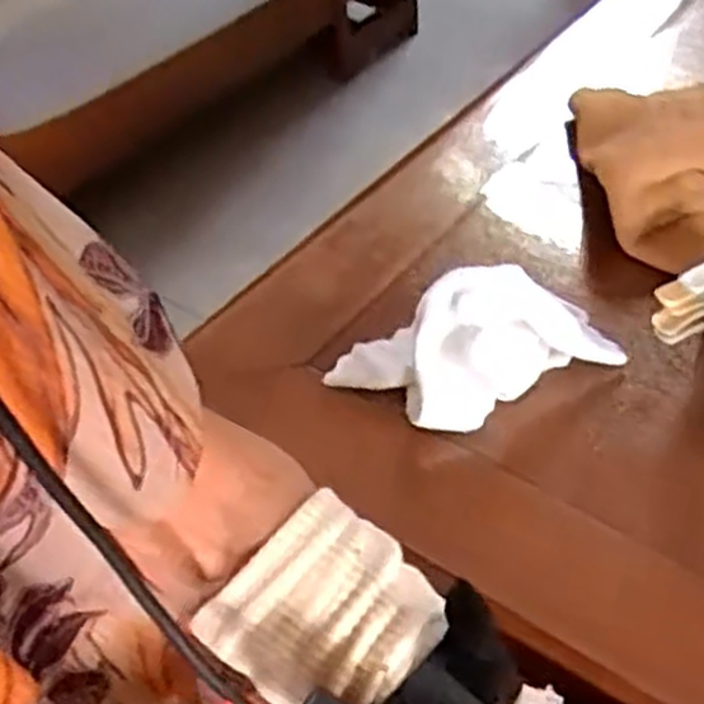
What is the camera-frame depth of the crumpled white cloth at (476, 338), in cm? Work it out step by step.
Edges: (323, 382), (627, 357)
True span across the line of sight ≈ 16.9 cm
Apparent span = √((627 − 323)² + (382 − 357)²) = 305 px
Focal length ≈ 930 px
Depth = focal length × true span ÷ apparent span = 930 × 16.9 ÷ 305 = 51.5 cm
